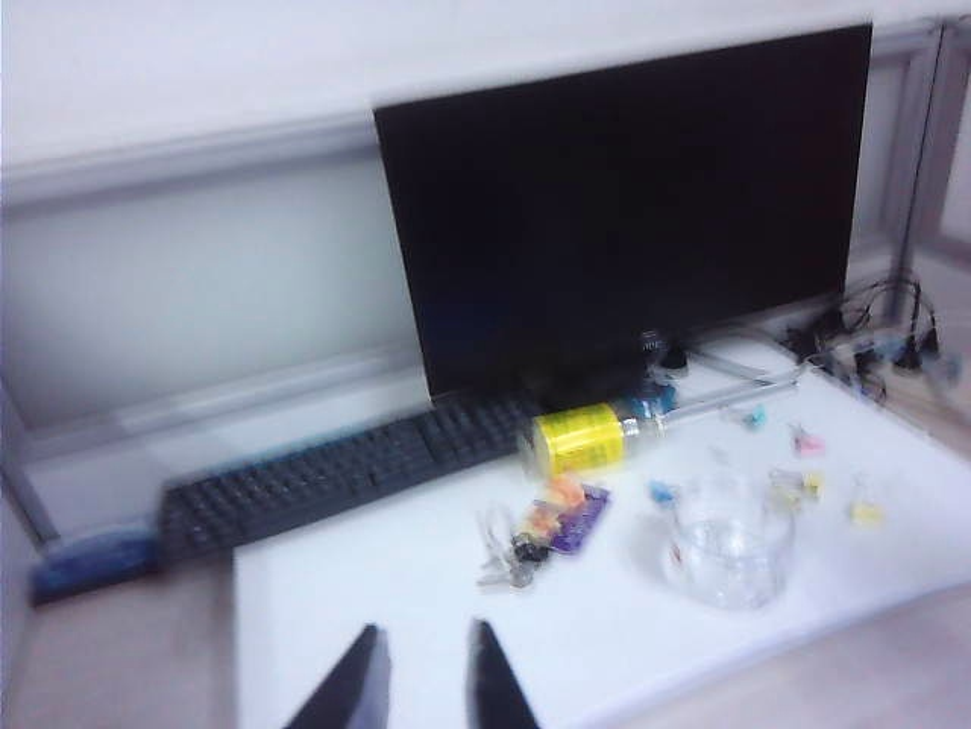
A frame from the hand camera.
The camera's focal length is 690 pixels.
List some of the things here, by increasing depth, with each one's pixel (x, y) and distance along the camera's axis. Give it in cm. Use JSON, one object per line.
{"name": "clear glass bowl", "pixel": [718, 558], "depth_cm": 59.2}
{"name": "bunch of keys", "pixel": [504, 565], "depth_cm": 65.5}
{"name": "purple snack packet", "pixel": [577, 524], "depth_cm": 68.8}
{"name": "colored binder clip", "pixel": [665, 494], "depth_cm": 71.3}
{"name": "black monitor", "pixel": [545, 227], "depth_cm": 71.5}
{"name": "black keyboard", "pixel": [220, 511], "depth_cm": 73.5}
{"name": "bottle with yellow label", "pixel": [600, 435], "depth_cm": 73.7}
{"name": "black power plug", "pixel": [909, 362], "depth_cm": 91.0}
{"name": "black power plug", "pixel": [929, 345], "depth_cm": 93.0}
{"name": "black power plug", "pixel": [865, 360], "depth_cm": 93.5}
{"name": "black power plug", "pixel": [801, 342], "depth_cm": 97.9}
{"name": "black power plug", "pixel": [830, 324], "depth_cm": 100.8}

